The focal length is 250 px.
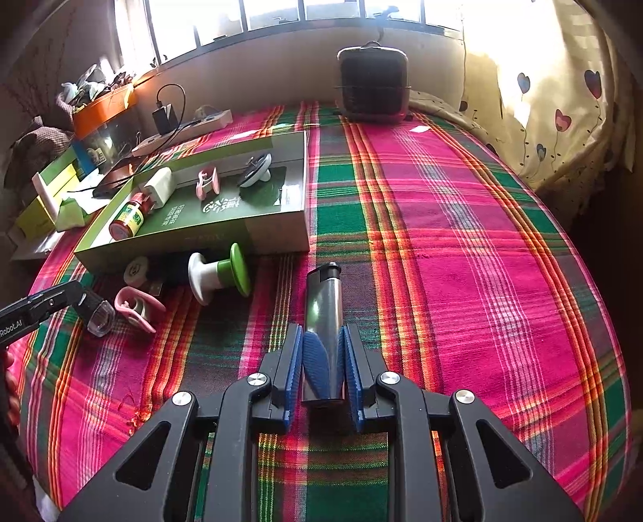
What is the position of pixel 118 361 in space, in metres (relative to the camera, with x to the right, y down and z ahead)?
(-0.145, 0.066, 0.124)

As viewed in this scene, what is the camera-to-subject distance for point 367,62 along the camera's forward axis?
0.893ft

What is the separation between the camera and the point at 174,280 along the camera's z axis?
0.509 feet

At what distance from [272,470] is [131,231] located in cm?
23.9

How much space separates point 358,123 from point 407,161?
6.12 inches

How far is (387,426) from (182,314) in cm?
14.3

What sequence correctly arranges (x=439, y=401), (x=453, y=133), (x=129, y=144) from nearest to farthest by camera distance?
(x=439, y=401)
(x=453, y=133)
(x=129, y=144)

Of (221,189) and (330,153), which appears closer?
(221,189)

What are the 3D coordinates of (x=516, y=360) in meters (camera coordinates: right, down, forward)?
(0.115, 0.053, 0.103)

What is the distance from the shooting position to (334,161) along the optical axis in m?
0.26

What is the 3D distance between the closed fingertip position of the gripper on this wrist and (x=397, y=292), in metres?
0.05

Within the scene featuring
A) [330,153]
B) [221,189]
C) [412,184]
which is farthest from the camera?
[330,153]

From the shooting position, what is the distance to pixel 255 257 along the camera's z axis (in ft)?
0.57

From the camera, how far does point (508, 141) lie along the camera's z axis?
1.147 ft

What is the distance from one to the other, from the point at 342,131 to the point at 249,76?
14.32 inches

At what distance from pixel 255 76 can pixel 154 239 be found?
0.54 meters

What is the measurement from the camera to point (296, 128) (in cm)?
34.4

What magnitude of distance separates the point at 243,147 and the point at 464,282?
25.4 centimetres

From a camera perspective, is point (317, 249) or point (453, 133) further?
point (453, 133)

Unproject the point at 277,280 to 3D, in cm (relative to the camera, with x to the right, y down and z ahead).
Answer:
(-2.7, 0.7, 15.9)

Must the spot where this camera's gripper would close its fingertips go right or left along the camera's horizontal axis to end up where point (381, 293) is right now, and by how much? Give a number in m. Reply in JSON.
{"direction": "right", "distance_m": 0.036}

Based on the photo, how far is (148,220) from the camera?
0.23m

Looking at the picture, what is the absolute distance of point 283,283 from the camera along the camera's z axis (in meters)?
0.16

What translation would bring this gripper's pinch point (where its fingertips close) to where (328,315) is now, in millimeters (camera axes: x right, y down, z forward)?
(3, -15, -11)

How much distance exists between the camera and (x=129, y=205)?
0.20 meters

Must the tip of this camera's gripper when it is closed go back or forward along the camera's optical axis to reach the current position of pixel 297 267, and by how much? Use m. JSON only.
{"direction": "forward", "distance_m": 0.035}

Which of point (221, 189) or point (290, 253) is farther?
point (221, 189)
